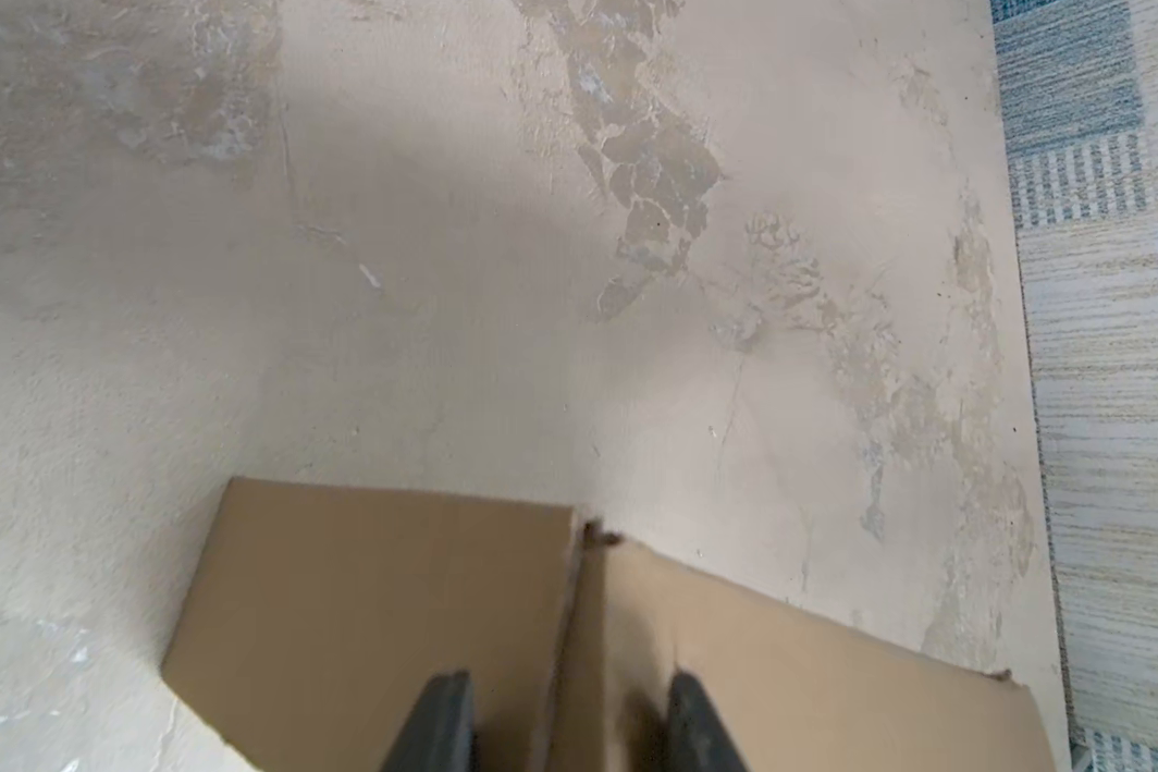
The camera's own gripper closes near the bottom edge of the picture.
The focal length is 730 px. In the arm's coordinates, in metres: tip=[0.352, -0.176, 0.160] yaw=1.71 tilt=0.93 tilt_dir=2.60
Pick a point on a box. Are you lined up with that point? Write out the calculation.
Box: pixel (372, 608)
Where the gripper would land if it went straight down: (554, 721)
Error right in the picture ~ -0.004 m
Error up in the picture ~ 0.008 m
Picture right, in the arm's axes = (cos(yaw), sin(yaw)) = (cos(1.71), sin(1.71)) = (-0.139, 0.990)
Picture up, in the arm's axes = (-sin(yaw), cos(yaw)) = (-0.990, -0.139)
Move = error right * picture right + error up * picture up = -0.004 * (-0.139, 0.990) + 0.008 * (-0.990, -0.139) = (-0.007, -0.005) m
New position = tip + move = (0.352, -0.176) + (-0.007, -0.005) = (0.345, -0.181) m
Length of the move = sqrt((-0.007)**2 + (-0.005)**2) = 0.009 m
Lined up (within 0.02 m)? 0.009 < 0.02, so yes
